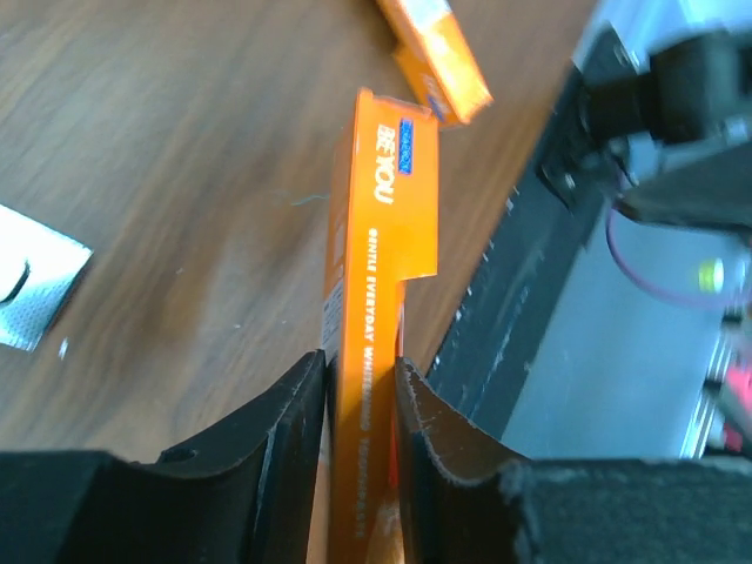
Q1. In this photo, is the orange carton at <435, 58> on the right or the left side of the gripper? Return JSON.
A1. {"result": "right"}

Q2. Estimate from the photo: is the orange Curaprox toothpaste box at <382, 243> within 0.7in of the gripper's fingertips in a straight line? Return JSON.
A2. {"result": false}

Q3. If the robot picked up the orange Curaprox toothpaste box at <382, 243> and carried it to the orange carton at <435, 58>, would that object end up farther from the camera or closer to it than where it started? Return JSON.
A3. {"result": "farther"}

